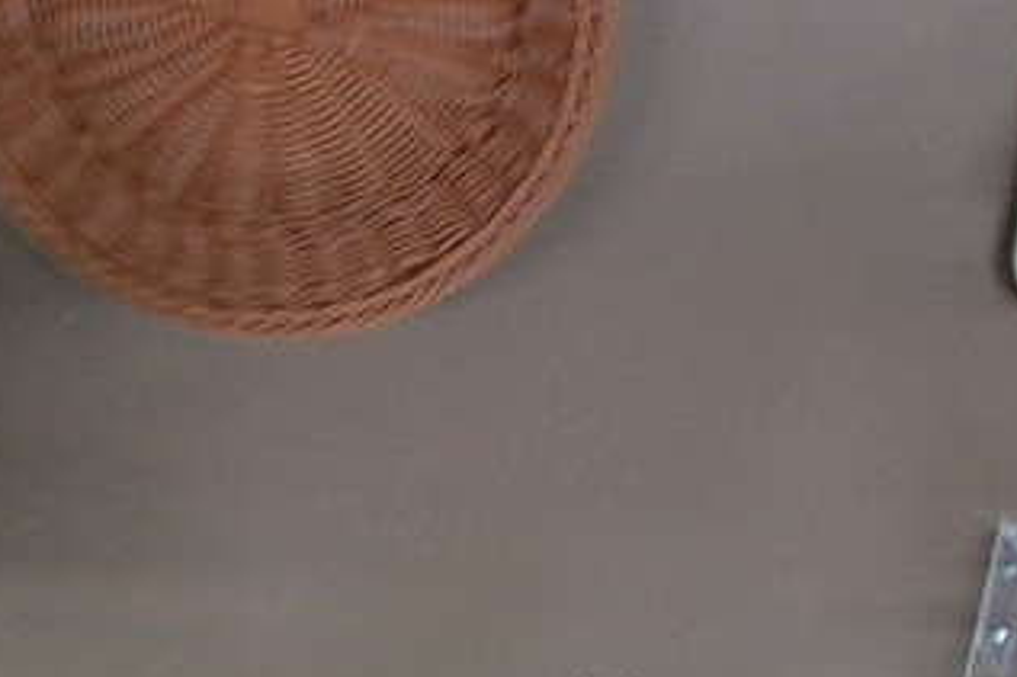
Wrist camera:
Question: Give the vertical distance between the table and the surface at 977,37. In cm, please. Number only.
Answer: 0.0

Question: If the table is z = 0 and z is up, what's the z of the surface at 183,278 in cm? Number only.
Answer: 3.8

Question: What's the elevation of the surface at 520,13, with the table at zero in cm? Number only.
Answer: 1.9

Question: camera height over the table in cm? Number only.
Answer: 58.1

